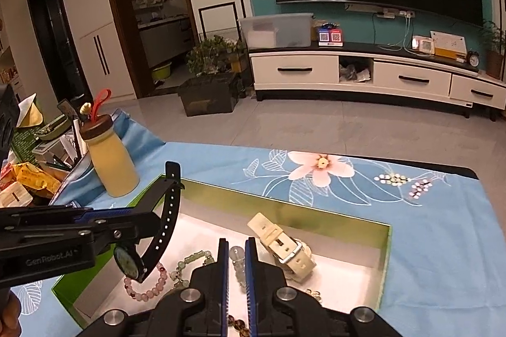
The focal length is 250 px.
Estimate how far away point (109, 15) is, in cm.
189.3
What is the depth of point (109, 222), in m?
0.145
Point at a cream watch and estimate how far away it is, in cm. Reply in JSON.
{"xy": [283, 247], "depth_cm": 21.4}
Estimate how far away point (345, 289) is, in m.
0.222
